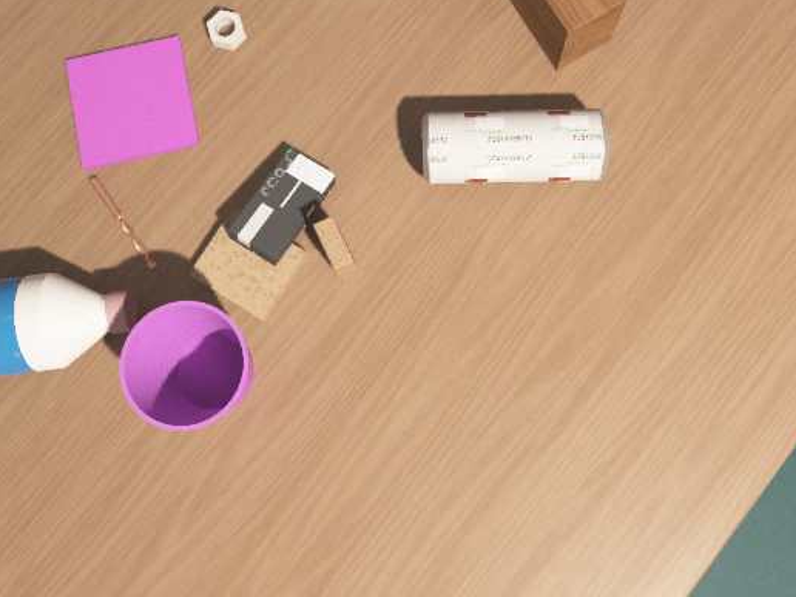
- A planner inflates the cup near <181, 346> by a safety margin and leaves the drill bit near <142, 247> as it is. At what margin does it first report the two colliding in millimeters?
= 60
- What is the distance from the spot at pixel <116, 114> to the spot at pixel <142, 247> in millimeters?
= 108
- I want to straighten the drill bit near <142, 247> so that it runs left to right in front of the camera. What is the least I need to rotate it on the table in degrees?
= 54
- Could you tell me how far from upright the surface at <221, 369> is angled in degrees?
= 90
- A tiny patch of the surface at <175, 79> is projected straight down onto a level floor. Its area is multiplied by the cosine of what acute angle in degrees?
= 0
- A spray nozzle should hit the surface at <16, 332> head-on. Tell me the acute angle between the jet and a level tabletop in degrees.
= 73
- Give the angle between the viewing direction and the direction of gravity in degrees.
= 8
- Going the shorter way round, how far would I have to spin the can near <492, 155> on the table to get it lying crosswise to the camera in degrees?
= 1
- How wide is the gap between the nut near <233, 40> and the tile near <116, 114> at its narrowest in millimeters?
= 25
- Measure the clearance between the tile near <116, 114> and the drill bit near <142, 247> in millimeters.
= 8
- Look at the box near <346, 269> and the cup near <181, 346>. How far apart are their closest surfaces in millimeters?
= 76
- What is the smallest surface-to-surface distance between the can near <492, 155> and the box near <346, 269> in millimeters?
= 72
